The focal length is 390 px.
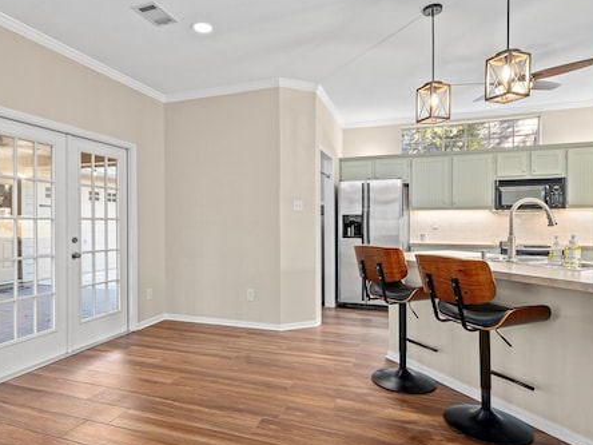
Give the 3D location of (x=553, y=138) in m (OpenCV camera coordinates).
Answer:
(3.55, -1.17, 5.75)

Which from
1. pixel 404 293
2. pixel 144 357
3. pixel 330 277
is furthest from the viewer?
pixel 330 277

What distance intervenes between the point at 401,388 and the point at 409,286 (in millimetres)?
733

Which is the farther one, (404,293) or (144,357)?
(144,357)

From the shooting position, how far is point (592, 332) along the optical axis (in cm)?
212

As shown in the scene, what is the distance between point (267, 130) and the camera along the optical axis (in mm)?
4444

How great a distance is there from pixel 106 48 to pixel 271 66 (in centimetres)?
158

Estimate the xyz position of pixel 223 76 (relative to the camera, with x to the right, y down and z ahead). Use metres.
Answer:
(-0.81, -1.59, 4.25)

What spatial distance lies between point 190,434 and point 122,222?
8.86 ft

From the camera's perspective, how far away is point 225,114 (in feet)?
15.0

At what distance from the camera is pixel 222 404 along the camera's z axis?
258 cm

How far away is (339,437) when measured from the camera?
7.25 ft

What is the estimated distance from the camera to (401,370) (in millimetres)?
3005

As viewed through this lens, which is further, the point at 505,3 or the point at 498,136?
the point at 498,136

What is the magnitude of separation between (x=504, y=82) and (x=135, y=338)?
3888 millimetres

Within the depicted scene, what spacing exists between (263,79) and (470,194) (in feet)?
10.9

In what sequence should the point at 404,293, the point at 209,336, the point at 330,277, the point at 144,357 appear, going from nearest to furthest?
the point at 404,293 < the point at 144,357 < the point at 209,336 < the point at 330,277

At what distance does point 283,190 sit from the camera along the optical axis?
14.6 feet

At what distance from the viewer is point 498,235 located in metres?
5.87

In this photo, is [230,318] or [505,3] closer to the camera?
[505,3]

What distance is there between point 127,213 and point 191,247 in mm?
848

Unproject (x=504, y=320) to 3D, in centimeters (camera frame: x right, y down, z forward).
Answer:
(104, 49, 207)

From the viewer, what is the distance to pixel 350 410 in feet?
8.30
